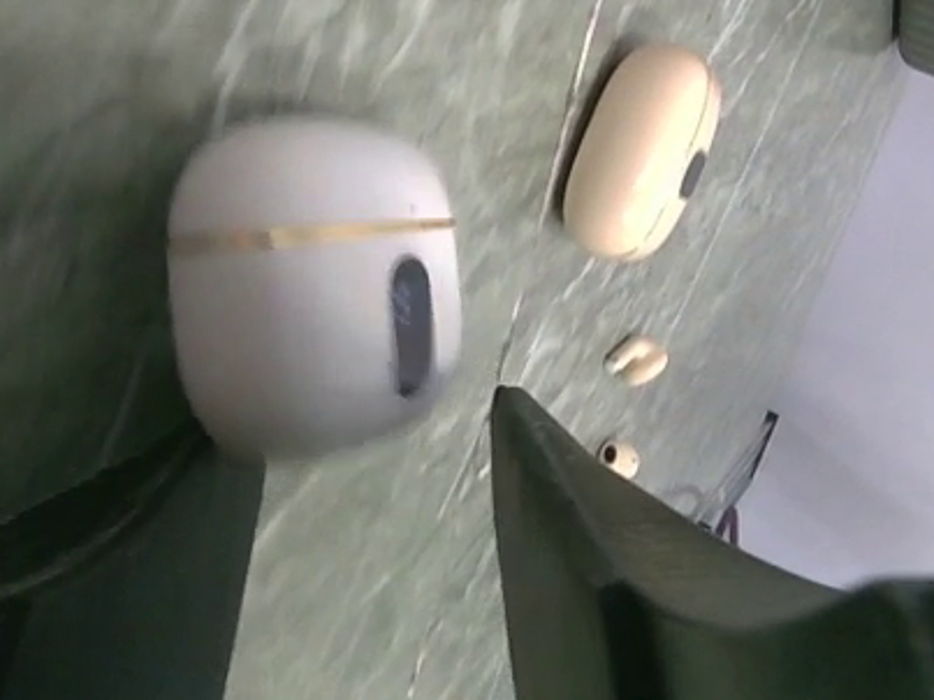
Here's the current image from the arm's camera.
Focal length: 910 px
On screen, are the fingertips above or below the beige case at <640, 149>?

below

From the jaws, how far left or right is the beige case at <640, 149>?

5.8 cm to the right

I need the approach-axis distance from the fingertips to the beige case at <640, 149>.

7.5 cm

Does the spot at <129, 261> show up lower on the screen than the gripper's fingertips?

no

